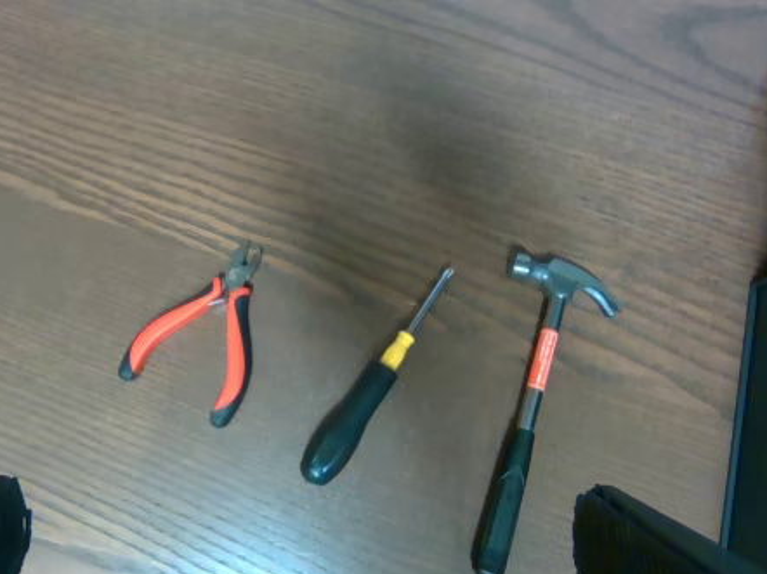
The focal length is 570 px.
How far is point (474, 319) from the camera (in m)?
0.338
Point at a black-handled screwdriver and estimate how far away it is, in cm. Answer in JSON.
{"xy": [335, 441], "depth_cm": 31.3}
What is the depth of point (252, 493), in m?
0.320
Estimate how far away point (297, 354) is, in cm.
33.7
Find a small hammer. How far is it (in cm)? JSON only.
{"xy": [563, 278], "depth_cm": 33.0}
